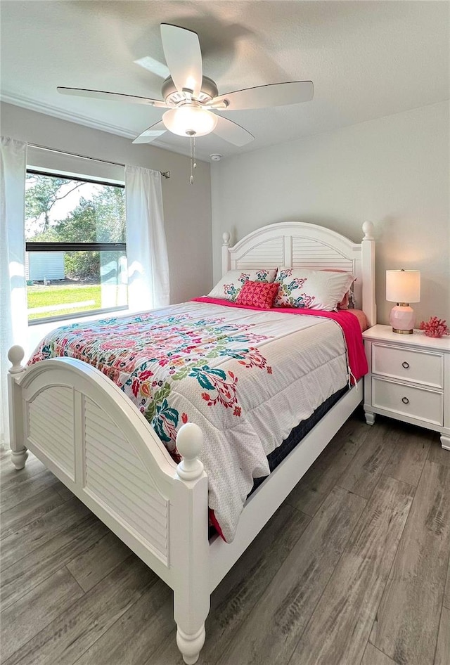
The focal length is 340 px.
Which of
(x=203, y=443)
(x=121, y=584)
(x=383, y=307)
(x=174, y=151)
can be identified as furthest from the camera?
(x=174, y=151)

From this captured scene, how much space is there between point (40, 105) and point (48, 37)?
0.88 metres

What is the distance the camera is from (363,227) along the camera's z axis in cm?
279

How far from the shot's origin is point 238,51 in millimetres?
1832

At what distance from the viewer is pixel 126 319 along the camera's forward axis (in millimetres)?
2387

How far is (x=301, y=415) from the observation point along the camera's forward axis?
164 cm

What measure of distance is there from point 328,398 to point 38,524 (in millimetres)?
1681

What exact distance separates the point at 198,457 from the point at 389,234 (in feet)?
8.46

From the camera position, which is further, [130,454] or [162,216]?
[162,216]

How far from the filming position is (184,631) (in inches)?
41.7

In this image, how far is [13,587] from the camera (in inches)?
52.8

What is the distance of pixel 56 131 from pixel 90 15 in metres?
1.30

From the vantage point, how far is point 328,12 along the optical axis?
1567 millimetres

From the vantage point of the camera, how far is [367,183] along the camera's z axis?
2.89 meters

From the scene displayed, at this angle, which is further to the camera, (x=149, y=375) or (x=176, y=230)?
(x=176, y=230)

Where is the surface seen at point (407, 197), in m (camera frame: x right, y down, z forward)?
(1.47, -1.08, 2.70)

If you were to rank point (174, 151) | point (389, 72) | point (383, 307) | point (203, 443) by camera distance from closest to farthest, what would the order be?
1. point (203, 443)
2. point (389, 72)
3. point (383, 307)
4. point (174, 151)

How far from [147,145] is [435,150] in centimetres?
251

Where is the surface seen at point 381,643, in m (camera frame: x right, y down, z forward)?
(0.52, 1.04, 1.12)

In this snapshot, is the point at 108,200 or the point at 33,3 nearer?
the point at 33,3

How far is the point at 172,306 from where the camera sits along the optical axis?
9.51 feet

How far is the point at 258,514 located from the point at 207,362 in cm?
65

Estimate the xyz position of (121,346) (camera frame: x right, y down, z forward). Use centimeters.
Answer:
(-52, 7, 169)
